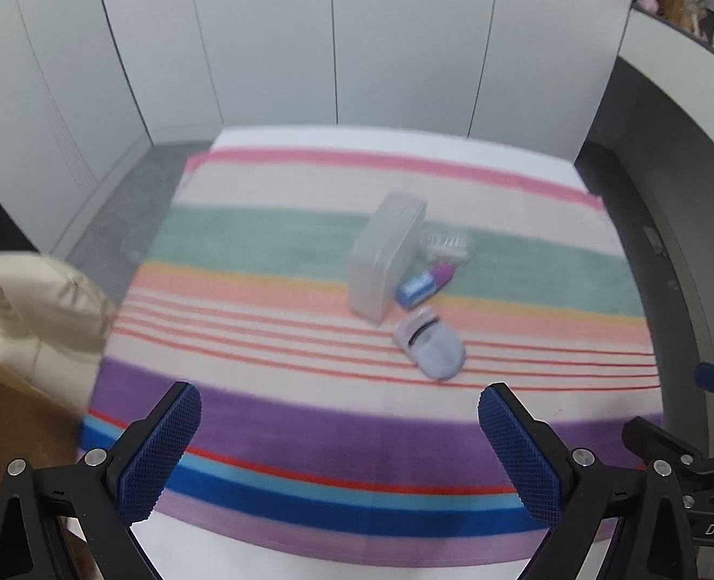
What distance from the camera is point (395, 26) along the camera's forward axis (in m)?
0.750

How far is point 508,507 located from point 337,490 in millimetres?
128

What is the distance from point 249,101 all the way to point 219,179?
91.2cm

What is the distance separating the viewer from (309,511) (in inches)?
7.41

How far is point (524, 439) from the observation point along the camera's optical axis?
0.076m

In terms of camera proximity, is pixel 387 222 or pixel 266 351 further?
pixel 266 351

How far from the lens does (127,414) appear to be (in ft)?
0.695

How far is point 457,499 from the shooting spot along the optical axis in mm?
193

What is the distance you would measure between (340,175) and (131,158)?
130.4cm

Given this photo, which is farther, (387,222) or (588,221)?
(588,221)

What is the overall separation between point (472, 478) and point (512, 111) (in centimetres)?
111.1

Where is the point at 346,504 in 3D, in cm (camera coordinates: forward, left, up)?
(19.2, 0.5, -14.6)

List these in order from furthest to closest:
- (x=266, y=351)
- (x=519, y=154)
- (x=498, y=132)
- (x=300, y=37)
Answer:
(x=498, y=132) → (x=300, y=37) → (x=519, y=154) → (x=266, y=351)

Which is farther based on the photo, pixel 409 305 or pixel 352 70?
pixel 352 70

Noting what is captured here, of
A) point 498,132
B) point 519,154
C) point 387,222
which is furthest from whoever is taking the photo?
point 498,132

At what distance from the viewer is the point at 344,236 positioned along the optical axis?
317 mm

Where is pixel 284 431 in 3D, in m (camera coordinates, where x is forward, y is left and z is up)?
(0.219, 0.051, -0.101)

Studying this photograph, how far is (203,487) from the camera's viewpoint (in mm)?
190

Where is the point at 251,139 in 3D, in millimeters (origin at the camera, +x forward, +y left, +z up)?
(414, 146, 212)

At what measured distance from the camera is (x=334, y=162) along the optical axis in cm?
38.0

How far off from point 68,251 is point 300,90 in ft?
3.424

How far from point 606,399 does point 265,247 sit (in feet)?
1.164

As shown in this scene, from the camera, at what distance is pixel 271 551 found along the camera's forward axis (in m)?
0.170
